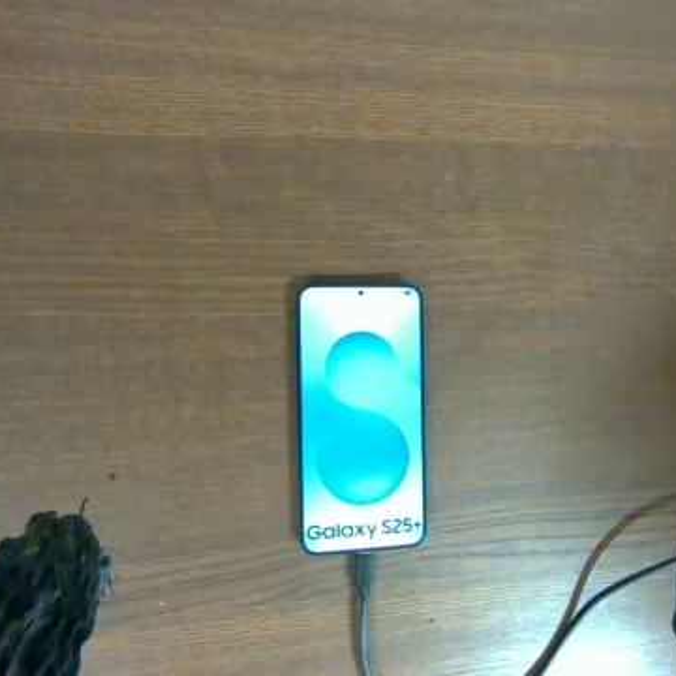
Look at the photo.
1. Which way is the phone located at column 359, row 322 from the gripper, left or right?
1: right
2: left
2
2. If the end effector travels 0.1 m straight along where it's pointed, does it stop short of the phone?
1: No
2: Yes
2
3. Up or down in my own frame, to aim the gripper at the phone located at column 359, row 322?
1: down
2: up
1
